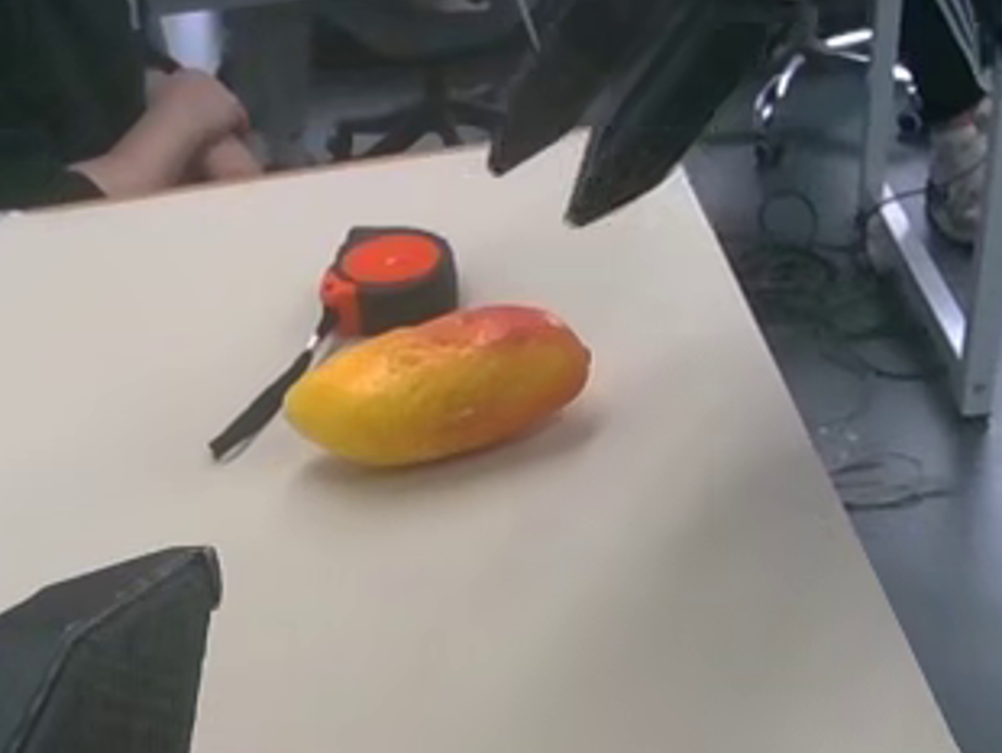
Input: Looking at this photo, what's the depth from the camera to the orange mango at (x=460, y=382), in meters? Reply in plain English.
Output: The distance between the lens and the orange mango at (x=460, y=382) is 0.480m.
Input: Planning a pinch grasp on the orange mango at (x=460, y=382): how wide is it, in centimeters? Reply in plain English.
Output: From the image, the width of the orange mango at (x=460, y=382) is estimated at 5.1cm.
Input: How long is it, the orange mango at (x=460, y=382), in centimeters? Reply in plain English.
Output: The object referred to as the orange mango at (x=460, y=382) is roughly 11.3cm long.
